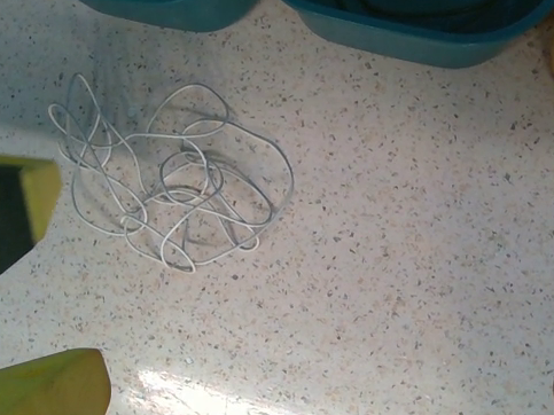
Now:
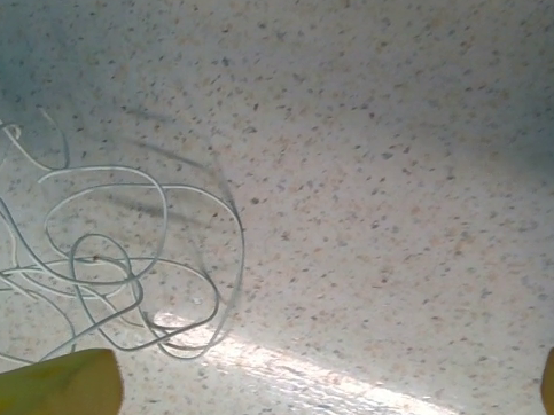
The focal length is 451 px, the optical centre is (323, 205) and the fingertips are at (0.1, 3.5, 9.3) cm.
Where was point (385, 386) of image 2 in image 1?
out of view
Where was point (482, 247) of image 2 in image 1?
[413, 308]
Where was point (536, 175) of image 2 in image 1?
[450, 251]
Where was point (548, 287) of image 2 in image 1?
[465, 338]
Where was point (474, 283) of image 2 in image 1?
[408, 337]
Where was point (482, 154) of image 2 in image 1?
[409, 235]
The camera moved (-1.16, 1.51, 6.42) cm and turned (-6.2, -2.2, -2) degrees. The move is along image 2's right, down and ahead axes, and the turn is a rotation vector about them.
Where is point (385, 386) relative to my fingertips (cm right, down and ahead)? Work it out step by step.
Same point in image 1: out of view, so can't triangulate
Depth by eye ≈ 22.2 cm
Right of the camera = (x - centre x) × depth / focal length = (385 - 323) × 22.2 / 451 = 3.1 cm
Down from the camera = (y - centre y) × depth / focal length = (386 - 205) × 22.2 / 451 = 8.9 cm
Offset = (right, down, depth) - fingertips = (3.1, 8.9, 22.2) - (0.1, 3.5, 9.3) = (3.0, 5.4, 12.9) cm
Between the fingers? no
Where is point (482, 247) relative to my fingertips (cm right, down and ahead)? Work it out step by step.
Same point in image 1: (413, 308)
Lens distortion: small
Corrected for the turn = (413, 308) rotated by (6.2, 2.2, 2) degrees = (426, 262)
Parallax in x = 426 - 482 = -56 px
Pixels from centre = 426 - 323 = 103 px
Depth = (focal length × move right - pixels from centre × move ahead) / parallax = (451 × (-1.16) - 103 × 6.42) / (-56) = (-523.16 - 661.26) / (-56) = -1184.42 / (-56) = 21.2 cm
Right of the camera = (x - centre x) × depth / focal length = (482 - 323) × 21.2 / 451 = 7.5 cm
Down from the camera = (y - centre y) × depth / focal length = (247 - 205) × 21.2 / 451 = 2.0 cm
Offset = (right, down, depth) - fingertips = (7.5, 2.0, 21.2) - (0.1, 3.5, 9.3) = (7.4, -1.5, 11.9) cm
Between the fingers? no
